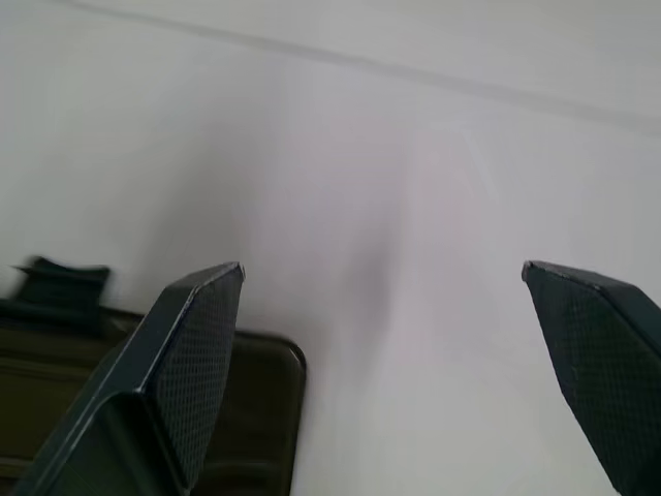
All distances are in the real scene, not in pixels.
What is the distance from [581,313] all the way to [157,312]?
0.079 metres

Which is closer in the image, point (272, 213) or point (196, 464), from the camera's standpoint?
point (196, 464)

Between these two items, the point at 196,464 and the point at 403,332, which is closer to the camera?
the point at 196,464

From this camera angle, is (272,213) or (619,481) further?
(272,213)

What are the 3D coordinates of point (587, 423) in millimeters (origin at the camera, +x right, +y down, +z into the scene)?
(50, 33, 76)

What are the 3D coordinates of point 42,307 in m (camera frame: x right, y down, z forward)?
(-0.105, 0.022, 0.150)

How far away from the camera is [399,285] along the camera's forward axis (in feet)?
0.573

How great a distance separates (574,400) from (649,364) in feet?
0.075

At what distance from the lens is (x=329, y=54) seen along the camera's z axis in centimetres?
22.9

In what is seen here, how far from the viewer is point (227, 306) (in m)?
0.091

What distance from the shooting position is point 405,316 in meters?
0.169

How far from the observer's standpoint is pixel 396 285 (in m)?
0.174

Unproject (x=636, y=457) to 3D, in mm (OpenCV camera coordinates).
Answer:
(49, 33, 64)

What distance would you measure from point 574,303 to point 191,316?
0.240 feet

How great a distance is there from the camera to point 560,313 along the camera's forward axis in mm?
86

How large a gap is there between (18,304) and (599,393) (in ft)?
0.591

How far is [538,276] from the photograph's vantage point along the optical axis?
95mm

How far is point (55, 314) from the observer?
0.149m

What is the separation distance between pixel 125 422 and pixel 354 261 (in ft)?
0.422

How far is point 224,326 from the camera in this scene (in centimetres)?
8.8
